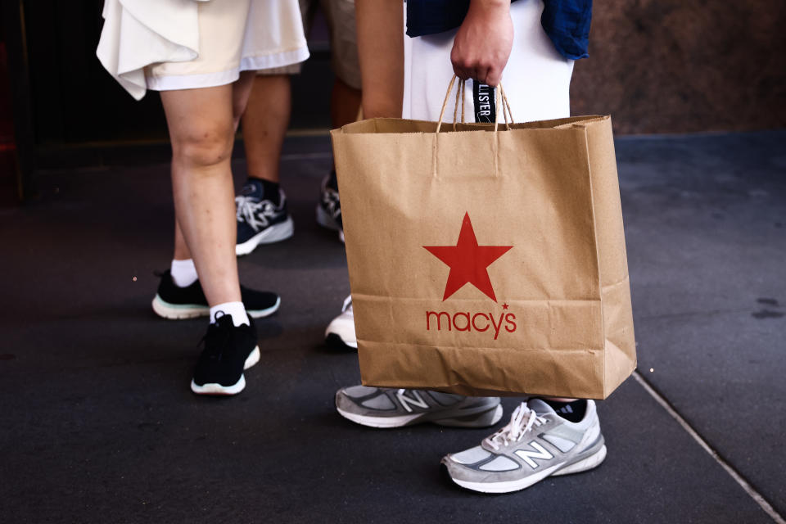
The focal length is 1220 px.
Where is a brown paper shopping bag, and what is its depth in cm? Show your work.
Position in the image: (485, 255)
Edge pixels: (331, 134), (633, 368)
Size in pixels = sqrt((633 - 331)**2 + (368 - 134)**2) = 382 px
Actual size ~ 54.7 cm
Depth = focal length * actual size / size in pixels = 1220 * 54.7 / 382 = 174.7 cm
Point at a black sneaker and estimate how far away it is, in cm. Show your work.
Position in the image: (197, 302)
Edge pixels: (153, 299), (279, 304)
Size in pixels = sqrt((279 - 153)**2 + (304 - 299)**2) = 126 px
Actual size ~ 27.0 cm
Depth = focal length * actual size / size in pixels = 1220 * 27.0 / 126 = 261.4 cm
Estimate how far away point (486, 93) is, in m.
1.866
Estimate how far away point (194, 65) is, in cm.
214.4
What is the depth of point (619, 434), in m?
2.121
